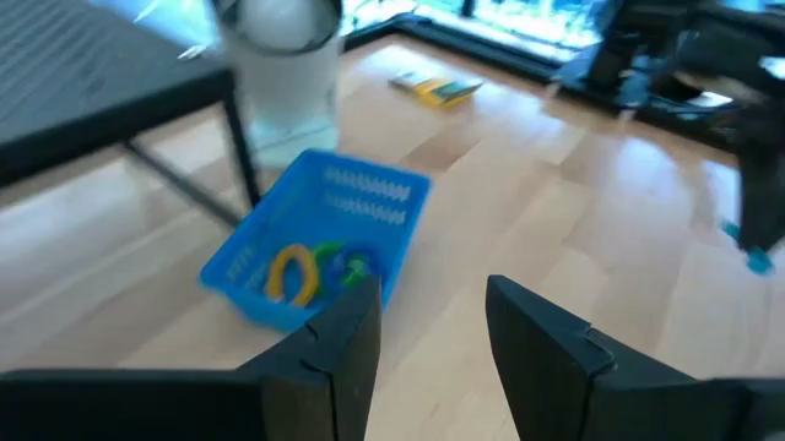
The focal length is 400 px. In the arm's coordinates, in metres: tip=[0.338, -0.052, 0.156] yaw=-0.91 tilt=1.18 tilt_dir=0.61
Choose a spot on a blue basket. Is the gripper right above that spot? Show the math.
Blue basket: pixel (341, 200)
Where the gripper would land: below the image
Error right in the image ≈ -0.043 m
Error up in the image ≈ 0.211 m
Image right, in the arm's axes = (cos(yaw), sin(yaw)) = (cos(-0.91), sin(-0.91)) = (0.614, -0.790)
Image up, in the arm's axes = (-sin(yaw), cos(yaw)) = (0.790, 0.614)
Move = error right · image right + error up · image up = -0.043 · (0.614, -0.790) + 0.211 · (0.790, 0.614) = (0.140, 0.164) m
New position = tip + move = (0.338, -0.052) + (0.140, 0.164) = (0.478, 0.112) m
Length of the move = √(0.140² + 0.164²) = 0.216 m
Lined up (within 0.02 m)? 0.216 ≥ 0.02, so no
